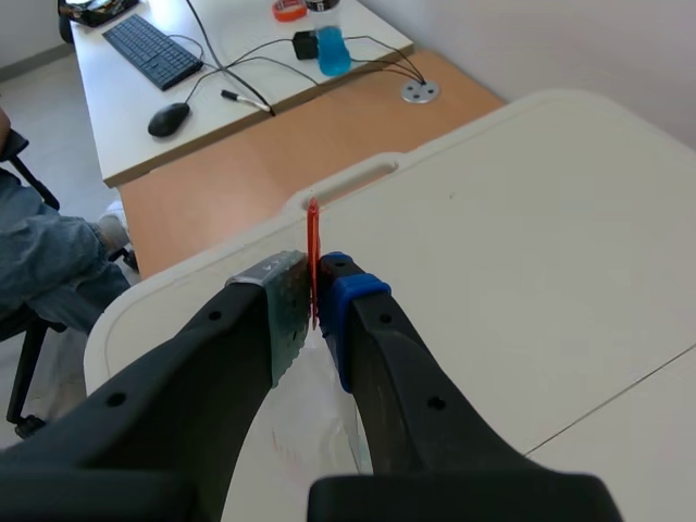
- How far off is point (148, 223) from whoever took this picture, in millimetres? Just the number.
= 738
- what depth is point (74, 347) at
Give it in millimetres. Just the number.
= 1463
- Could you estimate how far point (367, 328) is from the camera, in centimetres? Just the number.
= 8.7
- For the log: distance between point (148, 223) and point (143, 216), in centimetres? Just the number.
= 2.3
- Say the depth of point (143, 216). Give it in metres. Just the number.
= 0.750
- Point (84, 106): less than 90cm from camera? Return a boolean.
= False
